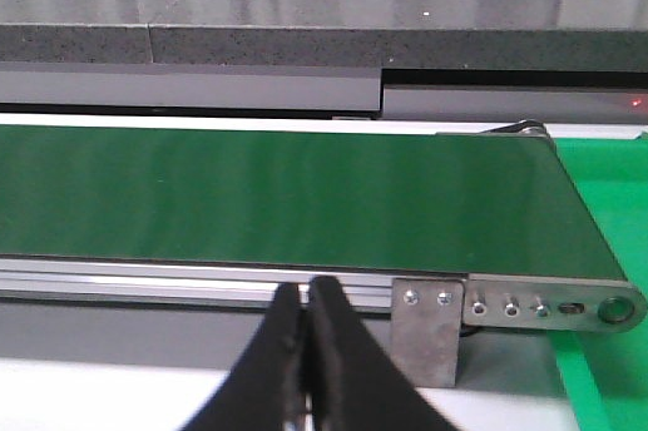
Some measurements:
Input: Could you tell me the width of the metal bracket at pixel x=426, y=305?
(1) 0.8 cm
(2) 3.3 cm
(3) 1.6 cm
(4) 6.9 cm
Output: 2
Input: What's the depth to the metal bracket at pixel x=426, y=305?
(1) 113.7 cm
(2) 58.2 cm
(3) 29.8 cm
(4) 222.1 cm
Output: 3
